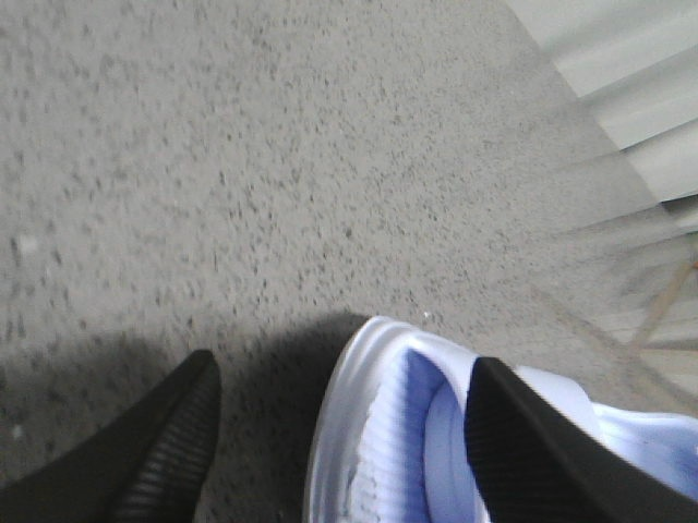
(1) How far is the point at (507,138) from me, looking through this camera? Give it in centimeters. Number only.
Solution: 38.5
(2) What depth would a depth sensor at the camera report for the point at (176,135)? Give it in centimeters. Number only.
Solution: 16.8
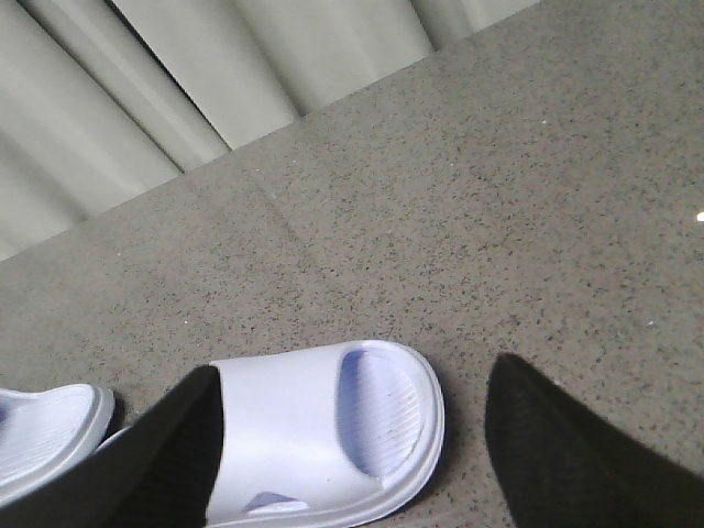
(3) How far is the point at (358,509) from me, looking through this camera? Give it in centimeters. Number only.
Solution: 25.1
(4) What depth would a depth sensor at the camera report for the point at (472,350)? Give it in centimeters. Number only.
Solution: 29.9
